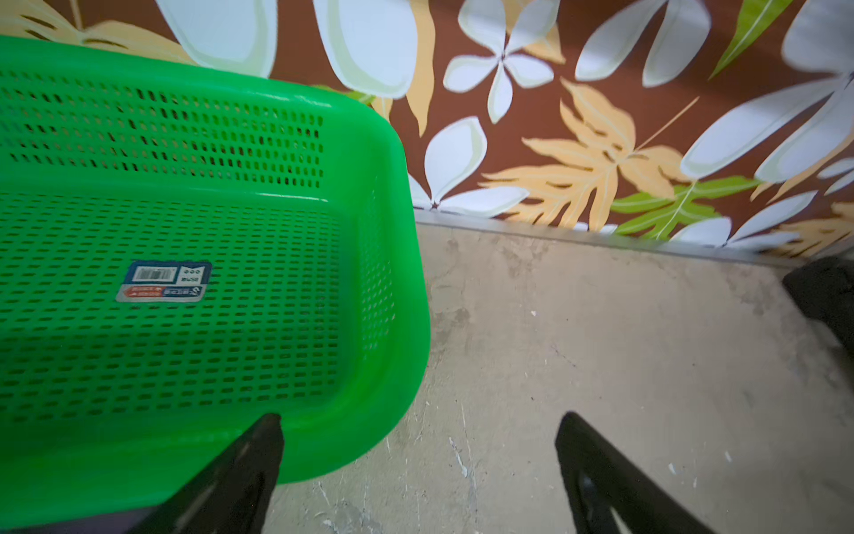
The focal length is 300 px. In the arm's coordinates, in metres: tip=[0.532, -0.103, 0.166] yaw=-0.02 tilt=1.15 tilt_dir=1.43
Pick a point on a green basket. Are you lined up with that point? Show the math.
Green basket: pixel (164, 162)
Going straight down, the gripper lands at: (371, 475)
Gap right in the picture: about -0.210 m
Gap up in the picture: about 0.214 m
Picture right, in the arm's axes = (cos(yaw), sin(yaw)) = (cos(-0.02), sin(-0.02)) = (1.000, -0.020)
Picture up, in the arm's axes = (-sin(yaw), cos(yaw)) = (0.020, 1.000)
Move = gap right * picture right + gap up * picture up = -0.210 * (1.000, -0.020) + 0.214 * (0.020, 1.000) = (-0.206, 0.218) m
Target = tip + move = (0.532, -0.103) + (-0.206, 0.218) = (0.326, 0.115) m
Length of the move = sqrt((-0.206)^2 + 0.218^2) = 0.300 m
Lined up (within 0.02 m)? 0.300 >= 0.02, so no
